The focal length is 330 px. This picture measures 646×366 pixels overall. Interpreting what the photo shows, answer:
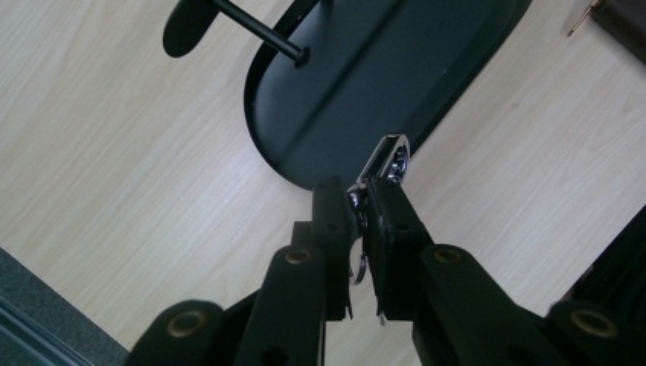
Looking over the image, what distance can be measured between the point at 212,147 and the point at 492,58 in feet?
0.87

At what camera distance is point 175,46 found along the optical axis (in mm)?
119

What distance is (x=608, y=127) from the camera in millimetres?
297

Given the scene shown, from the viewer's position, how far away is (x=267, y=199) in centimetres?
30.1

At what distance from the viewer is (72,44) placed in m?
0.29

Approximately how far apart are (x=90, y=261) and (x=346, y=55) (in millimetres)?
301

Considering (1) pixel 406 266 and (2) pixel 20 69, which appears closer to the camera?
(1) pixel 406 266

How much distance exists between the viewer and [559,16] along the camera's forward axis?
0.29 meters

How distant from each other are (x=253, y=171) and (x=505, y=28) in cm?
25.9

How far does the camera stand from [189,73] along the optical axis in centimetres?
29.7

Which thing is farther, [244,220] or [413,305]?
[244,220]

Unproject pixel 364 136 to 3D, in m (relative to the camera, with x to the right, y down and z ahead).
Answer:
(0.037, -0.042, 0.298)

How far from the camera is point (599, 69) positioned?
0.29 meters

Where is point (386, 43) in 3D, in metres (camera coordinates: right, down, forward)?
(0.056, -0.124, 0.293)

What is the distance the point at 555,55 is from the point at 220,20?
0.30 meters

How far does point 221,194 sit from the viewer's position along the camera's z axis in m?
0.30
